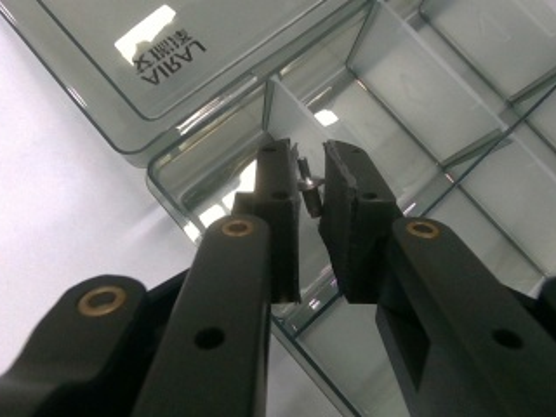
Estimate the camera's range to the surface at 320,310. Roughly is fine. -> 14 centimeters.
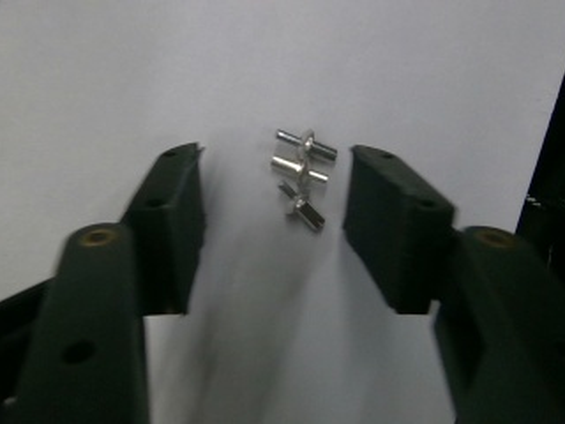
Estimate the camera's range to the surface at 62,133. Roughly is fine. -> 11 centimeters.
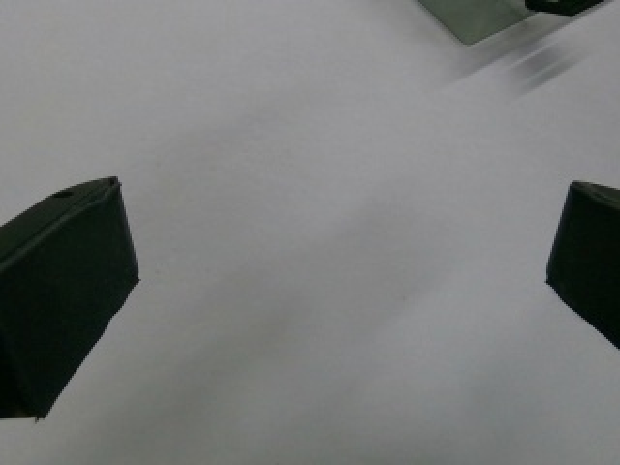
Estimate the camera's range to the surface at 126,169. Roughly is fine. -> 17 centimeters.
